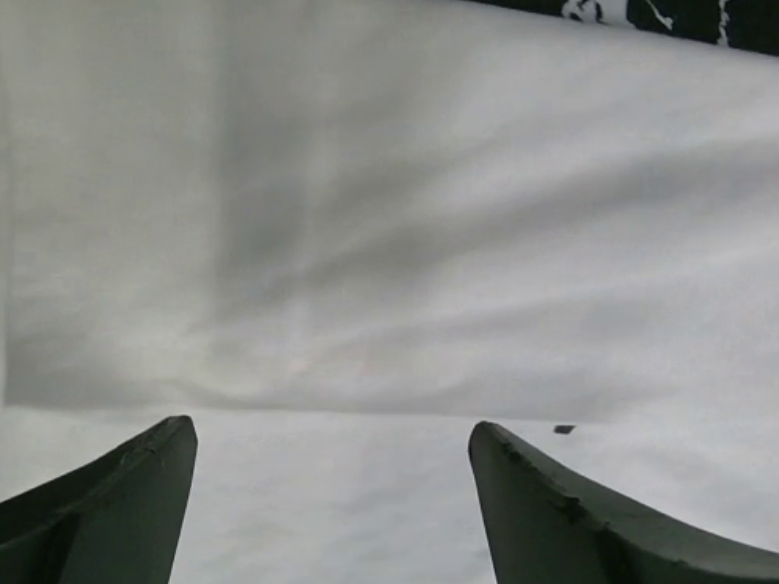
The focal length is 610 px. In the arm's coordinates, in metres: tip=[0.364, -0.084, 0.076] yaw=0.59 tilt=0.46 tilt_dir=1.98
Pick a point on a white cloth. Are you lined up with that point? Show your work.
White cloth: pixel (343, 220)
Going straight down, the gripper lands at: (317, 332)
Offset right in the picture ≈ 0.008 m
Offset up in the picture ≈ 0.039 m
Picture right, in the arm's axes = (cos(yaw), sin(yaw)) = (cos(0.59), sin(0.59)) = (0.831, 0.556)
Picture up, in the arm's axes = (-sin(yaw), cos(yaw)) = (-0.556, 0.831)
Move = offset right · picture right + offset up · picture up = 0.008 · (0.831, 0.556) + 0.039 · (-0.556, 0.831) = (-0.015, 0.037) m
Target = tip + move = (0.364, -0.084) + (-0.015, 0.037) = (0.349, -0.047) m
Length of the move = √((-0.015)² + 0.037²) = 0.040 m
Lined up (within 0.02 m)? 0.040 ≥ 0.02, so no
